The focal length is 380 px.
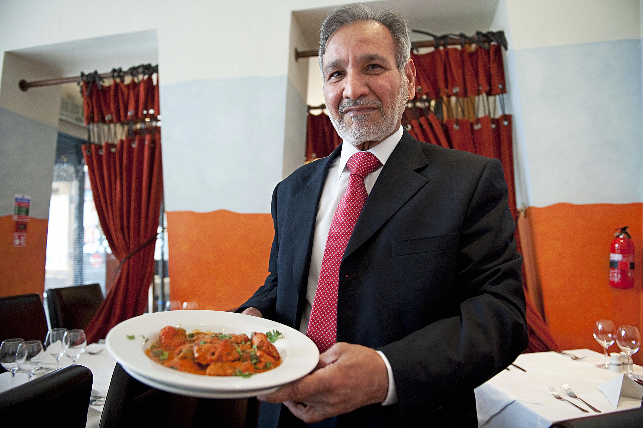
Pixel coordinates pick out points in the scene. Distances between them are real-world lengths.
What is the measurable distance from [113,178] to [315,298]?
311 centimetres

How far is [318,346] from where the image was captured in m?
0.91

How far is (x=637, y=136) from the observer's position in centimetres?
223

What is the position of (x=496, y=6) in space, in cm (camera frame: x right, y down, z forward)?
(119, -141, 262)

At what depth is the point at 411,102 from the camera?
284 cm

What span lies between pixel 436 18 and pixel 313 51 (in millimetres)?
938

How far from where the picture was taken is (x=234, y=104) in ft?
8.86

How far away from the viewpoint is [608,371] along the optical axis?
1.63m

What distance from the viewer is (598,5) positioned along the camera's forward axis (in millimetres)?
2311

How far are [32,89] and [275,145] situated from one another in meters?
2.49

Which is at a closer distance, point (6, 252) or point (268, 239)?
point (268, 239)

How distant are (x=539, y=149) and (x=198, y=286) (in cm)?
241

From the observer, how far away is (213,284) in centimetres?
269

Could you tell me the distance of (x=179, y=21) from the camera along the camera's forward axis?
9.27 feet

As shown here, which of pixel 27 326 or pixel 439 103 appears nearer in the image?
pixel 27 326

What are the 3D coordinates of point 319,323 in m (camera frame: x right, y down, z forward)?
(-0.01, 0.26, 0.91)

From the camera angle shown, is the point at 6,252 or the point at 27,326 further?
the point at 6,252

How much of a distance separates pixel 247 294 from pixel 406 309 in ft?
6.41

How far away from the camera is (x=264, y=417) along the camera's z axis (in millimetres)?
1000

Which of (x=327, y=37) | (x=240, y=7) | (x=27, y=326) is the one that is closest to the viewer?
(x=327, y=37)

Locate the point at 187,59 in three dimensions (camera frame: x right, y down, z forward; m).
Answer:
(-0.98, -1.13, 2.80)

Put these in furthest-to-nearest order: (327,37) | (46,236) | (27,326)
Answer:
(46,236)
(27,326)
(327,37)

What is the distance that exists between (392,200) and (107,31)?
121 inches
